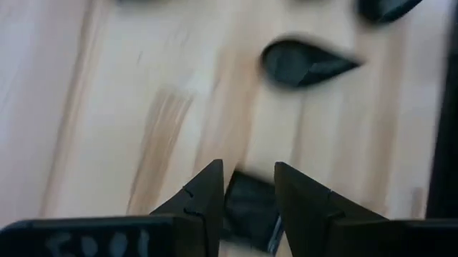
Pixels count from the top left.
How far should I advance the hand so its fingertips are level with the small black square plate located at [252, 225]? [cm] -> 5.9
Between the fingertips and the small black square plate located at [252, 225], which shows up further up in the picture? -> the fingertips
